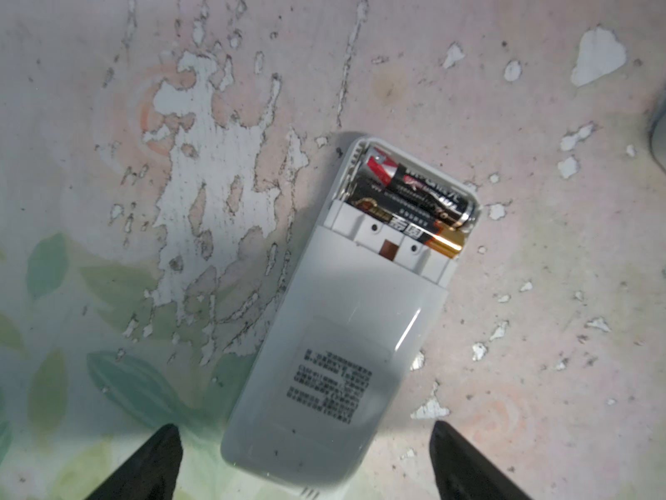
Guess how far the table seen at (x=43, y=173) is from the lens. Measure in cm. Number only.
10.0
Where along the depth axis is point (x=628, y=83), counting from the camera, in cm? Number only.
12.5
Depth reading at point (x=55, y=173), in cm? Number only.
10.1
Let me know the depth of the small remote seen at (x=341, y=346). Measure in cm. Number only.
9.6
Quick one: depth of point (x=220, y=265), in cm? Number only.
10.9
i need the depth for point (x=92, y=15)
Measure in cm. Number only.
10.1
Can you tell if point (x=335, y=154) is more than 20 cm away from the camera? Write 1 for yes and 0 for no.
0
